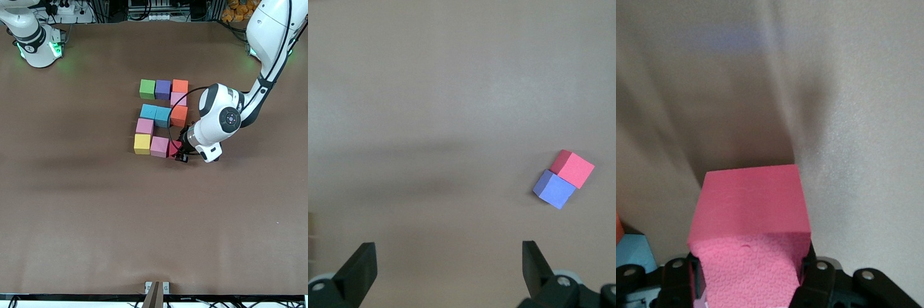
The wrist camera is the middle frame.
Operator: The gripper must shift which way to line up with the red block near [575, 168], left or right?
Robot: right
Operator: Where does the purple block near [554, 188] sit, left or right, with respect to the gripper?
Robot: right
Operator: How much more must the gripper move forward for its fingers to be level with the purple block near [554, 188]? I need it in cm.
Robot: ~37.0 centimetres
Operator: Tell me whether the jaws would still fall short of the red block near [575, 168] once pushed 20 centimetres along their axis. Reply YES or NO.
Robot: YES
